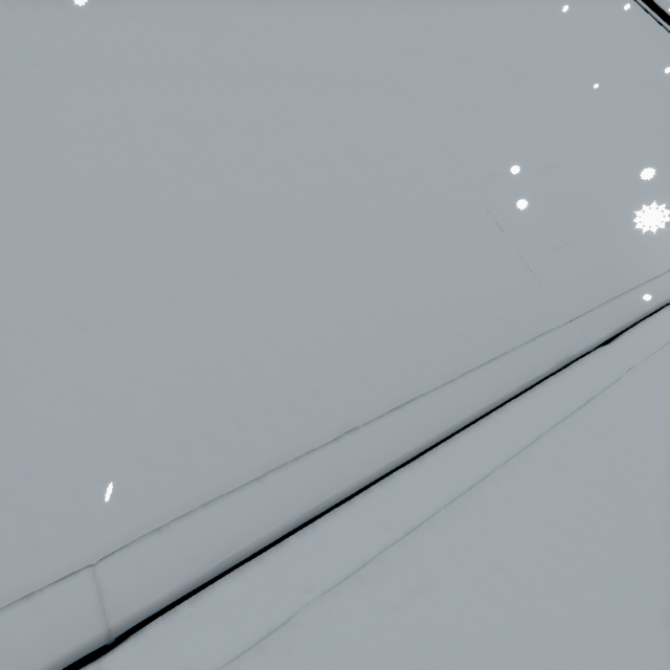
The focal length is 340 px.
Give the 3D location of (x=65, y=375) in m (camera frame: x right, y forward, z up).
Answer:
(-1.85, 2.29, -0.28)

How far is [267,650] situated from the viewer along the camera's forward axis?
1.83 m

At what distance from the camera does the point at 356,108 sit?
464 cm

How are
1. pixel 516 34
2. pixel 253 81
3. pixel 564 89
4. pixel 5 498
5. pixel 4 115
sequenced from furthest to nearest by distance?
pixel 516 34 → pixel 564 89 → pixel 253 81 → pixel 4 115 → pixel 5 498

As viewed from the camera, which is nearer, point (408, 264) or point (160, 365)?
point (160, 365)

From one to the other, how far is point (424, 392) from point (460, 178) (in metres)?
3.29

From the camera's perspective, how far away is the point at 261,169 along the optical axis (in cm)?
362

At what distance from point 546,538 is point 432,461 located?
109 centimetres

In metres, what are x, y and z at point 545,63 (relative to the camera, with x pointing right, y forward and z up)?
(4.83, 7.66, 6.22)

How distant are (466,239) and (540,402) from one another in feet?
7.05

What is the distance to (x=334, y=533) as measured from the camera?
2125 mm

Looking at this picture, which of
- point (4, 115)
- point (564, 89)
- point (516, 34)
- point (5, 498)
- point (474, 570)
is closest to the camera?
point (5, 498)

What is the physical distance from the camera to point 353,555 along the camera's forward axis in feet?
6.92

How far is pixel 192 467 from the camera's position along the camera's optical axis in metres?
2.30

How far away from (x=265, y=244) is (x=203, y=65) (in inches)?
104

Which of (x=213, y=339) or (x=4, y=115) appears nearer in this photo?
(x=213, y=339)

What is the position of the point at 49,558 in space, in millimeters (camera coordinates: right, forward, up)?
(-1622, 1905, -1271)

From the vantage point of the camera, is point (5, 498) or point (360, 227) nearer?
point (5, 498)

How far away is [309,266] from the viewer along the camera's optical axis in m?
3.29

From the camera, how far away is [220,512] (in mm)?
2174

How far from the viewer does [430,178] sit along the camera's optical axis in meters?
4.48

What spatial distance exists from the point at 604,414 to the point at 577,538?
1282 millimetres

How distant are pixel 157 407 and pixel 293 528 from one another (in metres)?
1.26
